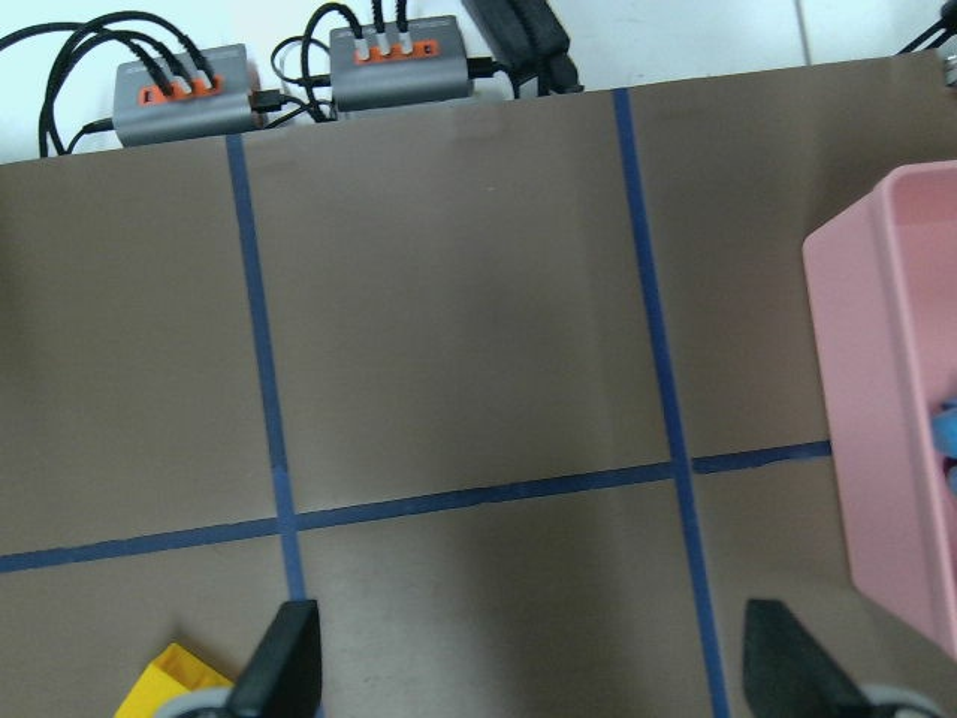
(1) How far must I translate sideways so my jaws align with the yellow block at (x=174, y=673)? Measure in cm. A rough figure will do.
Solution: left 18cm
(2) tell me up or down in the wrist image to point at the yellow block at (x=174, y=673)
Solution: down
